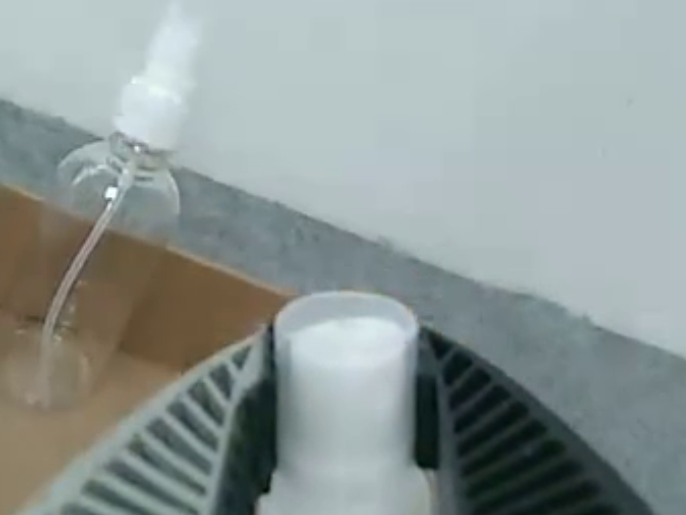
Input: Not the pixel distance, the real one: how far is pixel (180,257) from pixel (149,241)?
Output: roughly 0.038 metres
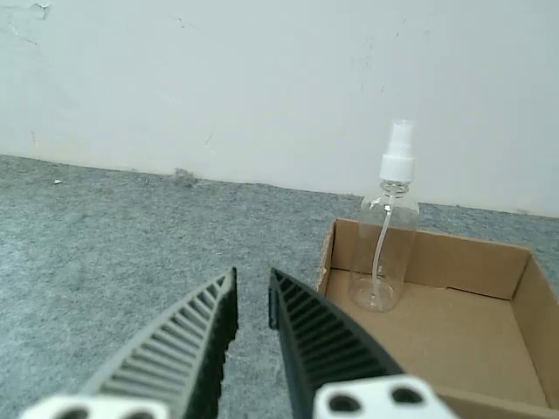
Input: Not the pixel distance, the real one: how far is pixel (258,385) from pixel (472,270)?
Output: roughly 0.204 metres
